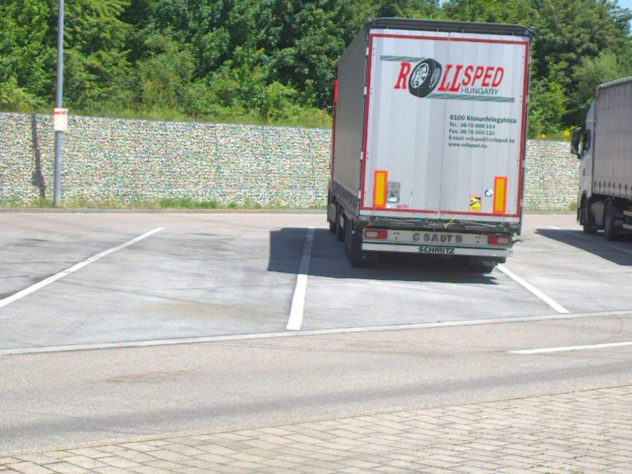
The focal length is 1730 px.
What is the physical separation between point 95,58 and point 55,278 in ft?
95.0

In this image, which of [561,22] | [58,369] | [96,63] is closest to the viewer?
[58,369]

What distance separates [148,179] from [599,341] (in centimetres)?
3395

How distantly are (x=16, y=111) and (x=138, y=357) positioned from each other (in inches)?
1308

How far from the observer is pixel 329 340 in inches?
699

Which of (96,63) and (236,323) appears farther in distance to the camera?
(96,63)

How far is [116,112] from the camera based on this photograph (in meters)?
51.6

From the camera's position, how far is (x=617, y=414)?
11.0 metres

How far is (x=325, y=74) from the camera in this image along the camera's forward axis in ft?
195

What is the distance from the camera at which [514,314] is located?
22.0 meters

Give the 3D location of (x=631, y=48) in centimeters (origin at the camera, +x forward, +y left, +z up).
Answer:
(7282, -1333, 791)

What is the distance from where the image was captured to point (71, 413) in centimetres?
1159

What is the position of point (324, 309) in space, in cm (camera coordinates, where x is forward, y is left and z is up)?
(2168, -11, -90)

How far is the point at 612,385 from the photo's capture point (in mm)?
13479

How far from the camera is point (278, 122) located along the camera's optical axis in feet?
187

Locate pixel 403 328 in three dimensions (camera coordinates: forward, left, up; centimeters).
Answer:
(1978, -100, -104)

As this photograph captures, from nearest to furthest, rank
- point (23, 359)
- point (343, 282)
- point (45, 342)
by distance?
1. point (23, 359)
2. point (45, 342)
3. point (343, 282)

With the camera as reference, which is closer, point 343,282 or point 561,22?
point 343,282

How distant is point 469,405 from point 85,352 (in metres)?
5.82

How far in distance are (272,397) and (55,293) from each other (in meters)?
10.0

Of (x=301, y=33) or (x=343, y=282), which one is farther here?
(x=301, y=33)

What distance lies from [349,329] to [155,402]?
7271mm

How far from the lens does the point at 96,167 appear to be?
163ft
